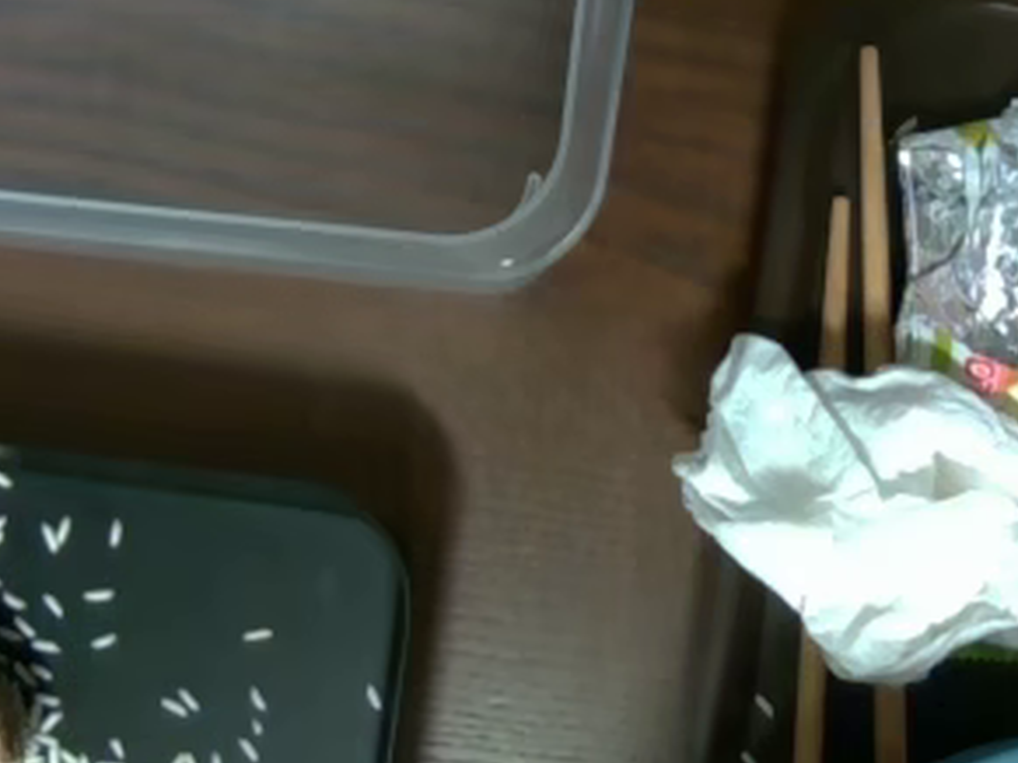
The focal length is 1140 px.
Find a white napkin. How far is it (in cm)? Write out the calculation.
Location: (904, 512)
Opposite edges: (804, 619), (1007, 425)
Apparent size = sqrt((1007 - 804)^2 + (619 - 425)^2) = 281 px
True size: about 6.2 cm
Depth = focal length * true size / apparent size = 1140 * 6.2 / 281 = 25.2 cm
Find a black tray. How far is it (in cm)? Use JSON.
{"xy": [253, 554], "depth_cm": 27.6}
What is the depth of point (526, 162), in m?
0.274
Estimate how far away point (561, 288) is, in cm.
27.7
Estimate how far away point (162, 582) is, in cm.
27.5
